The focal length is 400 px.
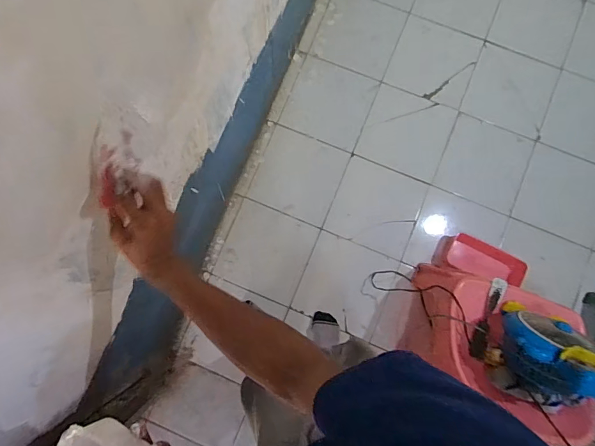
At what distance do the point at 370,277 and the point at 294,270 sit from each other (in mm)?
276

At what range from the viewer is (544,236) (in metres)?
1.503

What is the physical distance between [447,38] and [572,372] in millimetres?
1212

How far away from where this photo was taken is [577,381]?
3.207 feet

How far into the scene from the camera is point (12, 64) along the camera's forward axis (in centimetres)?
29.5

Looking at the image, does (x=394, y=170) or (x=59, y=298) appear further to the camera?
(x=394, y=170)

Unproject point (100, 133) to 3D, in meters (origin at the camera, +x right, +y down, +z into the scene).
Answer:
(-0.234, -0.106, 0.455)

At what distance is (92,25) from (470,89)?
154.9 centimetres

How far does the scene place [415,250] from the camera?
58.07 inches

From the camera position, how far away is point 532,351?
1.038 meters

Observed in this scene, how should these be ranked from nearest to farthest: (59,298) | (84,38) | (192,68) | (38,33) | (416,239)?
(38,33) → (84,38) → (59,298) → (192,68) → (416,239)

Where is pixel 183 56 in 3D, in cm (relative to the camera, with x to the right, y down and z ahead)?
(-17.3, -25.1, 58.1)

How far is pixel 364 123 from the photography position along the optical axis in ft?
5.208

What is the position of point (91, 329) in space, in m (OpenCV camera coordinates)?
(-0.351, 0.180, 0.659)

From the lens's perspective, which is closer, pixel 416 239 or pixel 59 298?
pixel 59 298

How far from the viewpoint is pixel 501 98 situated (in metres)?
1.560

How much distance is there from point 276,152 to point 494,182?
81.7cm

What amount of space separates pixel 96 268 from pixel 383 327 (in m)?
1.078

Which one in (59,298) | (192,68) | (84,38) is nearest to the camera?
(84,38)

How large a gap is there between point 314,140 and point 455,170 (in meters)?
0.554

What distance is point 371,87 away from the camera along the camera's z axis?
1555 millimetres

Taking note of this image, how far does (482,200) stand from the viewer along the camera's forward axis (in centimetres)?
154.9

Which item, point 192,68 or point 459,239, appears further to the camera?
point 459,239
